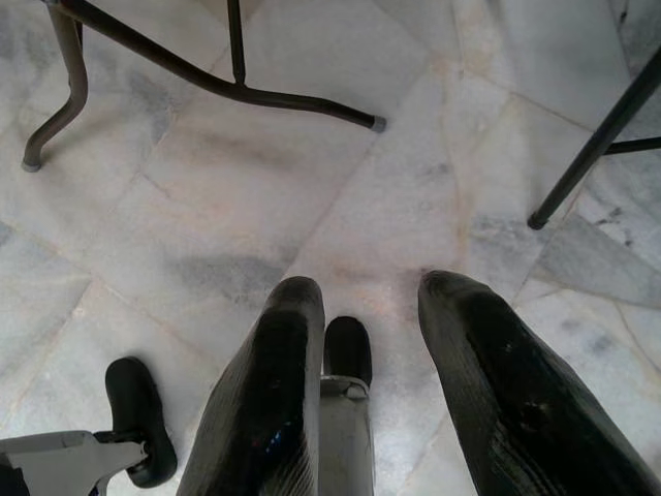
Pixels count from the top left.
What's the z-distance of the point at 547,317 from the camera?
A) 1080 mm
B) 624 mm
B
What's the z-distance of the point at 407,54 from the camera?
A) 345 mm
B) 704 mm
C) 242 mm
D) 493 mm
B
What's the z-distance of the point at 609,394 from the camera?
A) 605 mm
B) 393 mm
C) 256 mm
A
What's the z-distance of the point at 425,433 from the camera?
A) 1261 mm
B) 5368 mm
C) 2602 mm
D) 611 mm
D
